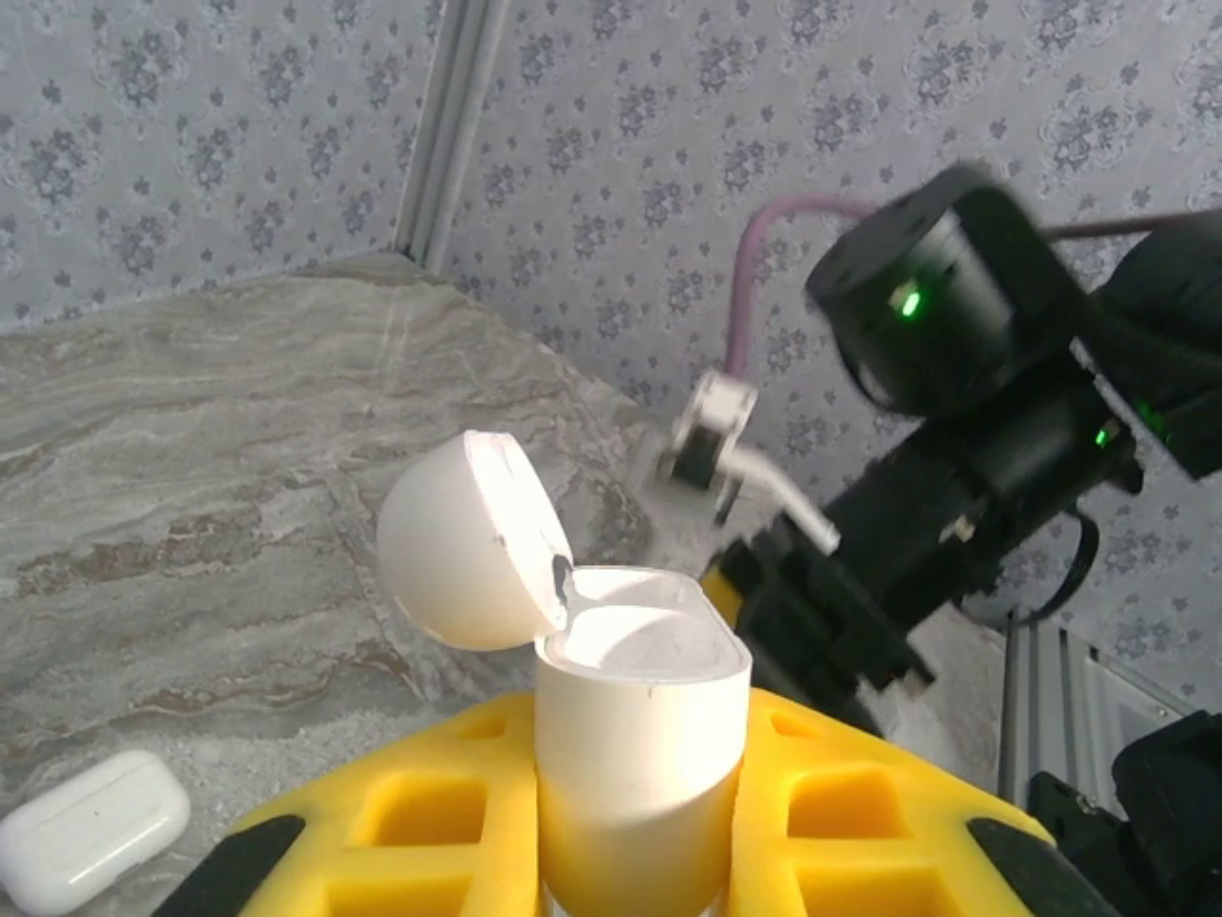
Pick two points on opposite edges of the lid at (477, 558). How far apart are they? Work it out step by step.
True size ≈ 2.0 cm
Edge pixels: (426, 456), (520, 644)
Size in pixels = √((520 - 426)² + (644 - 456)²) = 210 px
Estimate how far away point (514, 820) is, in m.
0.06
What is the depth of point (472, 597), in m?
0.07
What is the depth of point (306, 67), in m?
0.61
